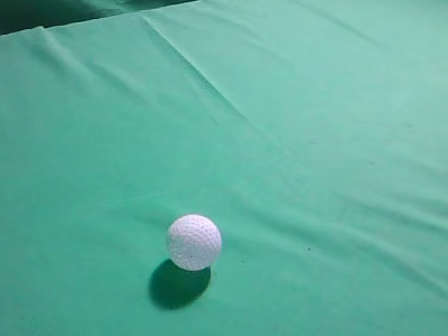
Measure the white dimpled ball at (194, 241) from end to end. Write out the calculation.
Physical size ≈ 3.8 cm
Edges: (194, 215), (194, 270)
Apparent size = 270 − 215 = 55 px
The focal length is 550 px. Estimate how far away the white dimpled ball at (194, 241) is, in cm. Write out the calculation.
Distance from the camera = focal length × physical size / apparent size = 550 × 3.8 / 55 = 38.0 cm
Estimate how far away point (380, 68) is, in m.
0.619
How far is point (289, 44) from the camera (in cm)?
66.2
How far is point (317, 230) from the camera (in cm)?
42.8
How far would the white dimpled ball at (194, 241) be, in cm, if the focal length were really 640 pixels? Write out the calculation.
Distance from the camera = focal length × physical size / apparent size = 640 × 3.8 / 55 = 44.2 cm
